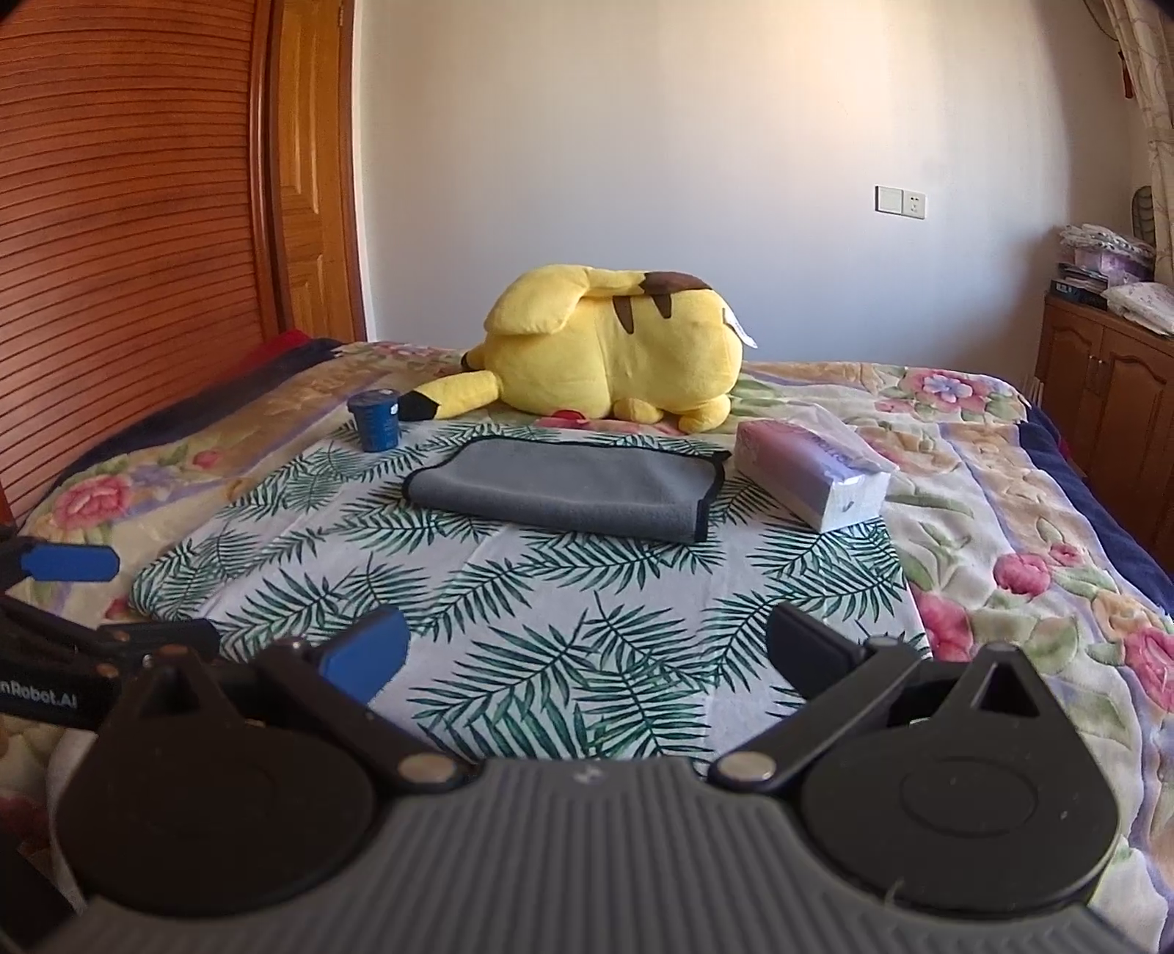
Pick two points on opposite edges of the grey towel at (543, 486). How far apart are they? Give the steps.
Real span ~ 29.9 cm
Endpoints: (408, 477), (713, 498)
Span in pixels = sqrt((713 - 408)**2 + (498 - 477)**2) = 306 px
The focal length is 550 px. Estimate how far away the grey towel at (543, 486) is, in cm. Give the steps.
Depth = focal length * real span / span in pixels = 550 * 29.9 / 306 = 53.7 cm
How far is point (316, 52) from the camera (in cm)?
131.8
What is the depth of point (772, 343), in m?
1.677
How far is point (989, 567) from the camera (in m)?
0.442
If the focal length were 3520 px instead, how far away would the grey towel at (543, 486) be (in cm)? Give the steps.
Depth = focal length * real span / span in pixels = 3520 * 29.9 / 306 = 343.9 cm
